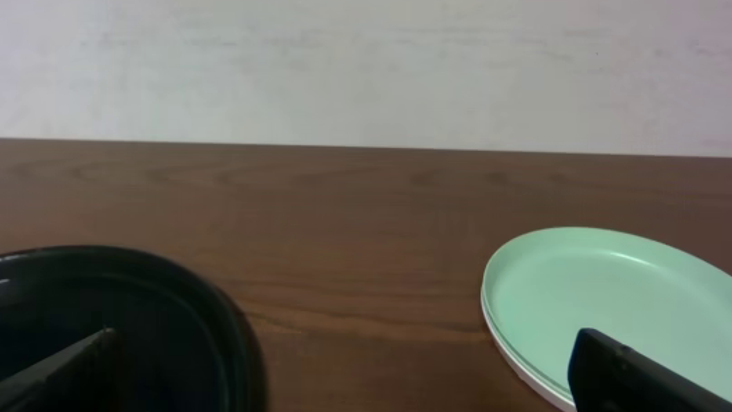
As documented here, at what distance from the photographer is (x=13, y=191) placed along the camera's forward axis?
0.504 meters

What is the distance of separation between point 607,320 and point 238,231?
32.3 cm

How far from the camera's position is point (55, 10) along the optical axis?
21.79 inches

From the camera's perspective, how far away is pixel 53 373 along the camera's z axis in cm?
7.1

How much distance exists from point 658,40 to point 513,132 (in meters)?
0.181

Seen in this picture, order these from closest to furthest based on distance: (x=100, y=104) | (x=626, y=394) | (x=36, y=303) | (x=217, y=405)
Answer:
(x=626, y=394) → (x=217, y=405) → (x=36, y=303) → (x=100, y=104)

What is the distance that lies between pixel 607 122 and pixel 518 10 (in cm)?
18.1

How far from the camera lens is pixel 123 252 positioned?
375mm

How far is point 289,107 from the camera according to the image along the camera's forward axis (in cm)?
59.2

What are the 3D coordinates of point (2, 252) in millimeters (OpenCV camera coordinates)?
(-346, 44, 403)

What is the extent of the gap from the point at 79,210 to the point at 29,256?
111 millimetres

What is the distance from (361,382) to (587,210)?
31.3cm

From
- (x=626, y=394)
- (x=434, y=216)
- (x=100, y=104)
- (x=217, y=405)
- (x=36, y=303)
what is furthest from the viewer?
(x=100, y=104)

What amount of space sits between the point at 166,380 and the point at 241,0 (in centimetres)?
44.0

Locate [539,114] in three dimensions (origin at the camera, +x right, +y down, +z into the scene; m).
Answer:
(0.215, -0.115, 0.570)

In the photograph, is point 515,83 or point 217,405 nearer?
point 217,405

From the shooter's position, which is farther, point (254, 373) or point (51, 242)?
point (51, 242)

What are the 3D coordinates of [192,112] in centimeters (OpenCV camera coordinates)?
(-24.1, -12.9, 60.7)

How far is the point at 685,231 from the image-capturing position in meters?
0.440

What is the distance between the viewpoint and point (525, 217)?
46.0 cm

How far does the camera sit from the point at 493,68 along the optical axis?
0.548 meters

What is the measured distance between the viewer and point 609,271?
1.225 feet

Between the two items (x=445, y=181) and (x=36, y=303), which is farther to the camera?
(x=445, y=181)
